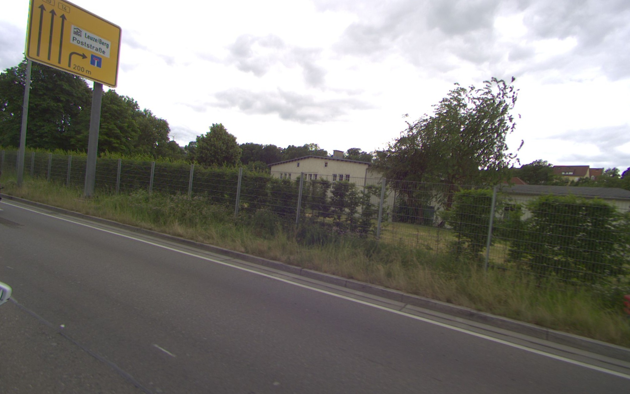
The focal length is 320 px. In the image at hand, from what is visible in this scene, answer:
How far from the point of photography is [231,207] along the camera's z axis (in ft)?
35.9

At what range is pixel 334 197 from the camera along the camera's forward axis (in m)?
10.3

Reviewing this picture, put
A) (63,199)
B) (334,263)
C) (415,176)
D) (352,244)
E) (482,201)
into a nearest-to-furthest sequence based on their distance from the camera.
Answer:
1. (334,263)
2. (352,244)
3. (482,201)
4. (63,199)
5. (415,176)

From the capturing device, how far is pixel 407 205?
28523 millimetres

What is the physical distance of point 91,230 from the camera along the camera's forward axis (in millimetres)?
8994

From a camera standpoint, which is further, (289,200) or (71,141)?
(71,141)

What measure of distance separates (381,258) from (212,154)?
39.9 m

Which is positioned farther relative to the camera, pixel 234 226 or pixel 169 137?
pixel 169 137

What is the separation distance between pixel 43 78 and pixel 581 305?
4578 cm

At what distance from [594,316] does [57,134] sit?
42.6 metres

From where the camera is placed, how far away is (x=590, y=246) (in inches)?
272

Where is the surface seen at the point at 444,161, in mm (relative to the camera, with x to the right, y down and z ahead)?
(9676, -2564, 24287)

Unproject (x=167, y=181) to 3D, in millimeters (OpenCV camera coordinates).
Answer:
(-6789, -674, 14975)

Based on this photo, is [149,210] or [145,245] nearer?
[145,245]

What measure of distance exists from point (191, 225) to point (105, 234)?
7.58 feet

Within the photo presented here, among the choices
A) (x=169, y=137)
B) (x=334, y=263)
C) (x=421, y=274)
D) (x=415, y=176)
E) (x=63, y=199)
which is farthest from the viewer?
(x=169, y=137)

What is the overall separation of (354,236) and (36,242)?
6.83m

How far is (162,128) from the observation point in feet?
146

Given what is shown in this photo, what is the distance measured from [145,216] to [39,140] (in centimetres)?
3135

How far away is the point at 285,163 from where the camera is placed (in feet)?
157

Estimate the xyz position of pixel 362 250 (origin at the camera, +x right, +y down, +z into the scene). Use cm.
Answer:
(103, 114, 707)

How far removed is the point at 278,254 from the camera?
726 centimetres

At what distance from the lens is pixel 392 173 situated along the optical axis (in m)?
27.0
